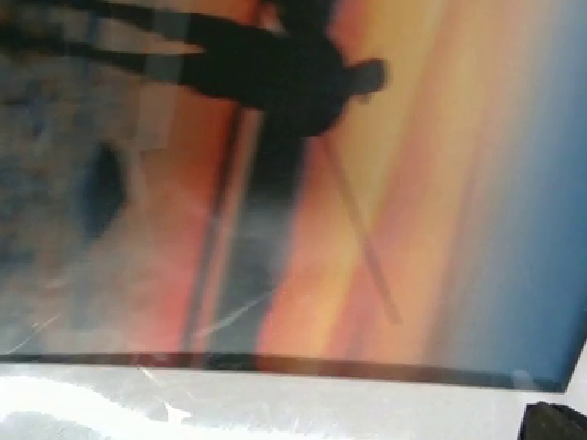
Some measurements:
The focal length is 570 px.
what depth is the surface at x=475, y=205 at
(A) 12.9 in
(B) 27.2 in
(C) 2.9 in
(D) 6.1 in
(D)

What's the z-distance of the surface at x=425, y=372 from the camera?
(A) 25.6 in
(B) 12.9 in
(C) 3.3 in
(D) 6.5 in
(D)

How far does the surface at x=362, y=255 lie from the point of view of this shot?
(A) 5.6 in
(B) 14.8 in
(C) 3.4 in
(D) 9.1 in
(A)

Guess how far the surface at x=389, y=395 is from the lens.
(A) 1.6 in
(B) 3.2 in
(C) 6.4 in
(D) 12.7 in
(C)

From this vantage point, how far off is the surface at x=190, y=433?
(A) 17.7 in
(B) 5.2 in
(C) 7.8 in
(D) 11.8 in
(B)

